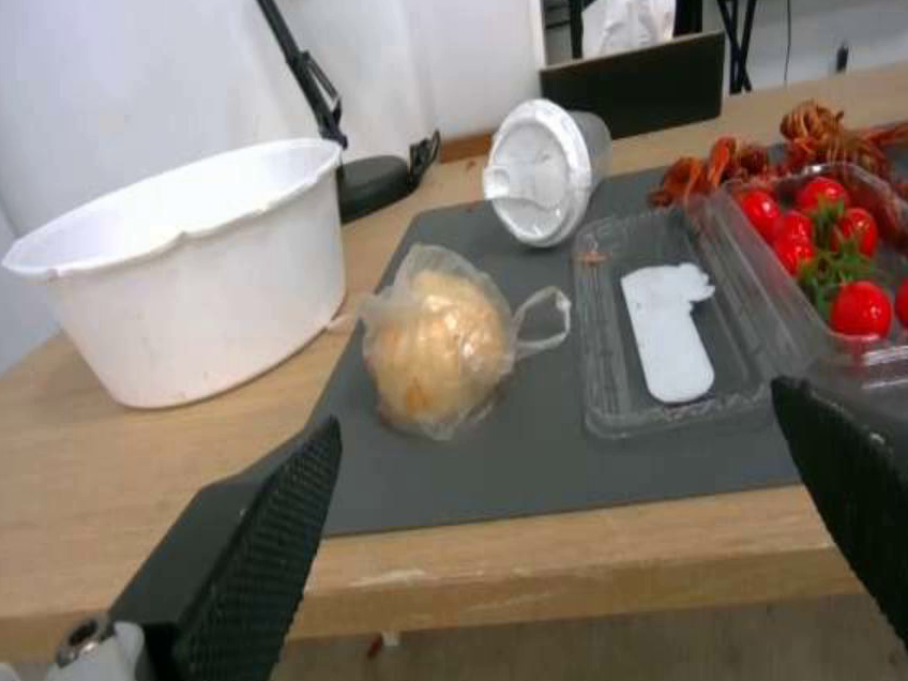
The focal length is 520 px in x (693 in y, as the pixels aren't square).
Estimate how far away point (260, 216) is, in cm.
34.1
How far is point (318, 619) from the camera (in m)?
0.234
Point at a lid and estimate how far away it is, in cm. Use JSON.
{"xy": [535, 179], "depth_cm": 42.2}
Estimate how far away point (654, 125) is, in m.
0.685
